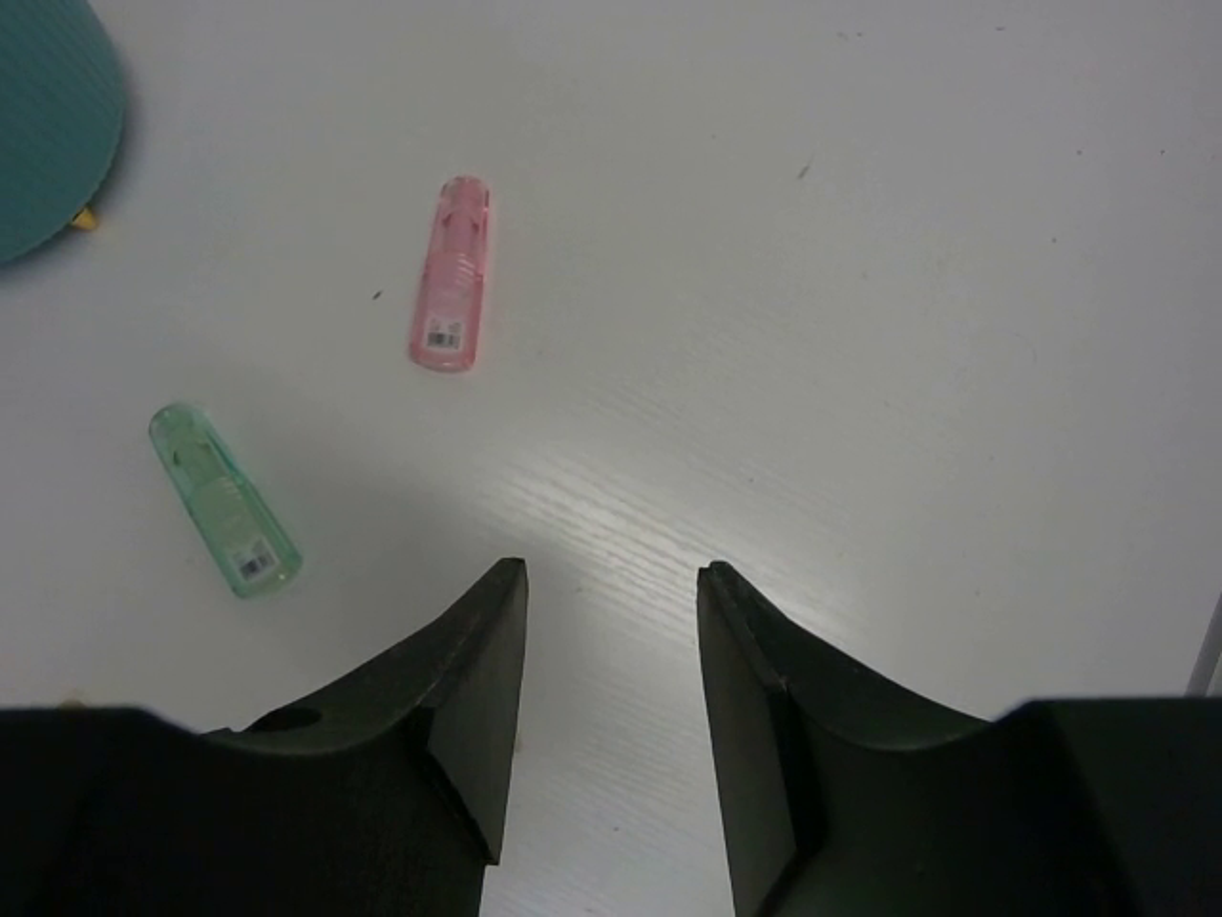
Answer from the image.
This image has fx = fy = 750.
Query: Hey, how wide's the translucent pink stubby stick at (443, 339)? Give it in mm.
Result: 25 mm
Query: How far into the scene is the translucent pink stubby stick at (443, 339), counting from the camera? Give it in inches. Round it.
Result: 12 in
